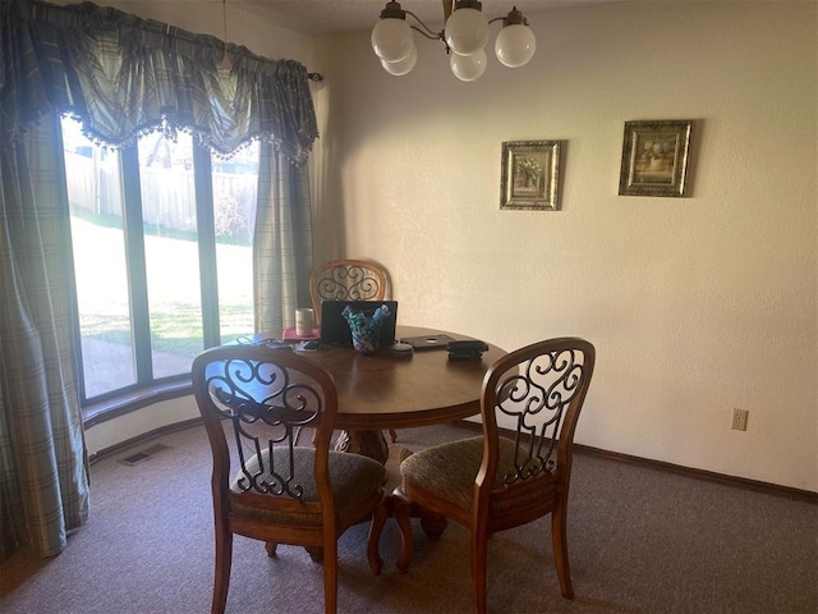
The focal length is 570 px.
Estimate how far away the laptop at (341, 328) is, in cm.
234.4
